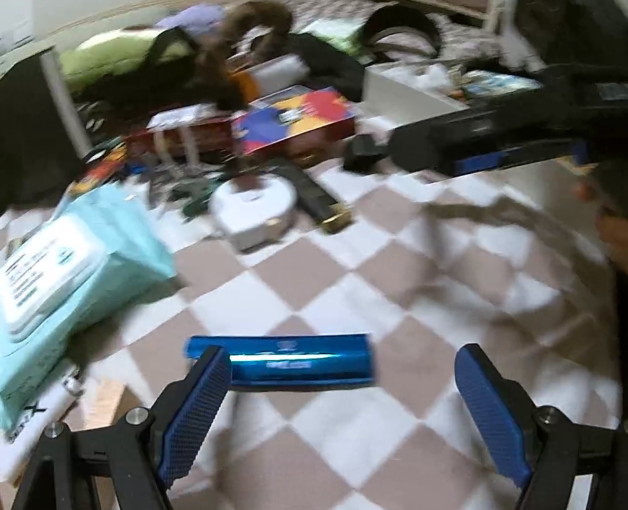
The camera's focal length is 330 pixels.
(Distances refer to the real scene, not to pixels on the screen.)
Query: Compute the norm of the vector from point (135, 136) to point (395, 502). Round it.
Result: Best guess: 27 centimetres.
Query: quick check: point (340, 377) or point (395, 502) closer to cam?
Result: The closer one is point (395, 502).
Query: From where this photo was taken, how far away is point (135, 136)? Round it.
Result: About 20 centimetres.
Query: Calculate the distance from point (499, 417) to point (290, 91). Round it.
Result: Around 34 centimetres, point to point.
